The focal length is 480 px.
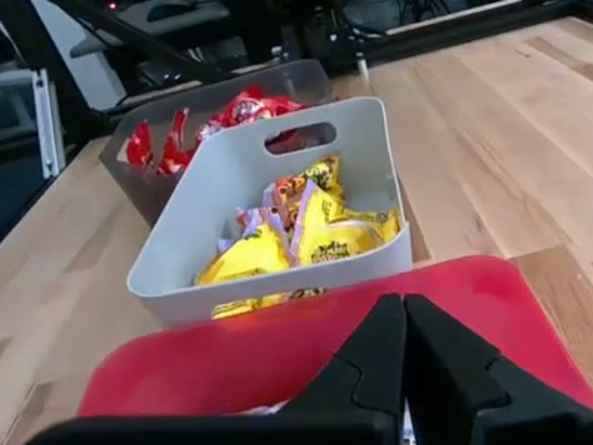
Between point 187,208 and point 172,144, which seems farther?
point 172,144

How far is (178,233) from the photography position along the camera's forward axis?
0.30 m

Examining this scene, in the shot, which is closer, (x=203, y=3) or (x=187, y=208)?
(x=187, y=208)

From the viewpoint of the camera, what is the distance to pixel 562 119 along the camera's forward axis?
1.349 ft

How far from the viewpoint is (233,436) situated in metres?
0.04

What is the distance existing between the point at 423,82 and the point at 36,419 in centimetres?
51.1

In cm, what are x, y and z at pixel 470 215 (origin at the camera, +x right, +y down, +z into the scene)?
(12.7, -0.5, 33.5)

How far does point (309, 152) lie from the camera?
382mm

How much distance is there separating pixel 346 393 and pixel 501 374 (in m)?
0.02

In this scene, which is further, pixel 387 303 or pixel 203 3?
pixel 203 3

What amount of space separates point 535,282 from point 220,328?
180 millimetres

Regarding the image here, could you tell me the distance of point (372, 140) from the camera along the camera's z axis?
14.09 inches

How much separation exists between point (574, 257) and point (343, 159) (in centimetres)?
18.4

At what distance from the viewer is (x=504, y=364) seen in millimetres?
67

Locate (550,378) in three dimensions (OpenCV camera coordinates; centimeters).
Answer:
(8.7, 5.4, 15.3)

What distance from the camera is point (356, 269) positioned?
0.674ft

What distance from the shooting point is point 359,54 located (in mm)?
671
